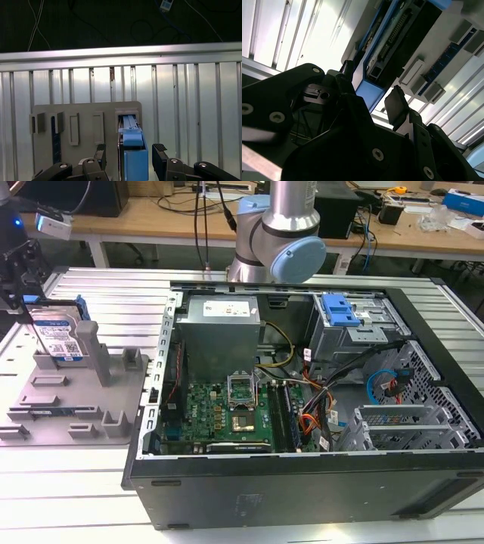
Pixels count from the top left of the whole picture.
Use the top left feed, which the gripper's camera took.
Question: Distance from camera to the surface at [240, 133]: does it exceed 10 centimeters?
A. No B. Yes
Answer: B. Yes

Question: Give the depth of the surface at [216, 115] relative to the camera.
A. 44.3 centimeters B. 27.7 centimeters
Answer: B. 27.7 centimeters

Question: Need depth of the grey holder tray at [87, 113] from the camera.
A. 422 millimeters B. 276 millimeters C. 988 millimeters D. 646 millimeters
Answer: B. 276 millimeters

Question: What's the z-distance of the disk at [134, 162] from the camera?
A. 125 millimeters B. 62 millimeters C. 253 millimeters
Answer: A. 125 millimeters

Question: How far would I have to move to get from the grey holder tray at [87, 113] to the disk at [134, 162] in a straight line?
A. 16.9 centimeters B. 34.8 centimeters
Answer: A. 16.9 centimeters

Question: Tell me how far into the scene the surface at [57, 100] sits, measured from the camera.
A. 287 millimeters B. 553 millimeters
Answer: A. 287 millimeters

